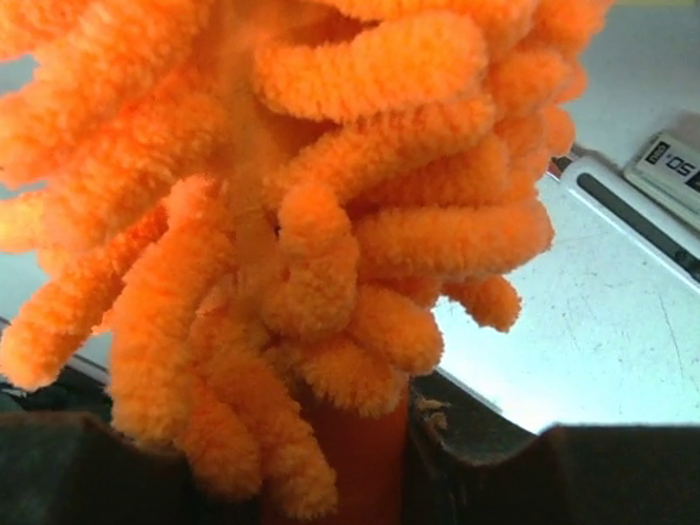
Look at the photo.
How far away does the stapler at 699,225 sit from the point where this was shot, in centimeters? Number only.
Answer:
32.1
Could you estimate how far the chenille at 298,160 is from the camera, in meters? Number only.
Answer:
0.070
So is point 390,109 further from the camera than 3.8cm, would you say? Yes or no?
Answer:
Yes.
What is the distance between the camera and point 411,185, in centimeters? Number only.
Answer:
7.3
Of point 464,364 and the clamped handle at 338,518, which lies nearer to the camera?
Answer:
clamped handle at 338,518
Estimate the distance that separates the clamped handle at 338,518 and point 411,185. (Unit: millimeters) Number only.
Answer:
48
